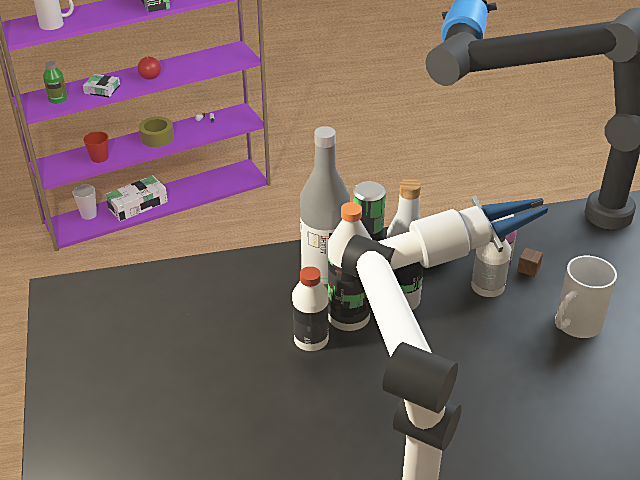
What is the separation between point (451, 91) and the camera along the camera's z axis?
142.98 inches

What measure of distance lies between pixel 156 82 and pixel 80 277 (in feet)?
4.474

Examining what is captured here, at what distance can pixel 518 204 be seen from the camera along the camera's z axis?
4.125ft

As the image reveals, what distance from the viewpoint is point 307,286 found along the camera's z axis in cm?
129.0

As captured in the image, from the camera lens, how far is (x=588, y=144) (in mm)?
3334

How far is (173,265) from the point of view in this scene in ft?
4.959

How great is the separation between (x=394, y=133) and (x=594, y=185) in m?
0.760

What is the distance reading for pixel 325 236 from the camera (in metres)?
1.353

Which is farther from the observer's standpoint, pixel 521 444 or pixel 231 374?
pixel 231 374

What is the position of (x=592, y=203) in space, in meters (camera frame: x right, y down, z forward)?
(0.483, -0.065, 1.582)

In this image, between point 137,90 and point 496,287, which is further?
point 137,90

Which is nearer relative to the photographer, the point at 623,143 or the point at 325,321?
the point at 325,321

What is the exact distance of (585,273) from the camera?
1.386 meters

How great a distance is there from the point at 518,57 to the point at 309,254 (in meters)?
0.450

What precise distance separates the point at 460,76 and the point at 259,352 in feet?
1.741

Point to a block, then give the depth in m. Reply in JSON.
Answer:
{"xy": [530, 262], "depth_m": 1.471}

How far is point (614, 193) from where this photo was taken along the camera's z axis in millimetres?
1547

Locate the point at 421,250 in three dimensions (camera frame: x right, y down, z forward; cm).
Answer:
(13.9, 1.4, 122.3)
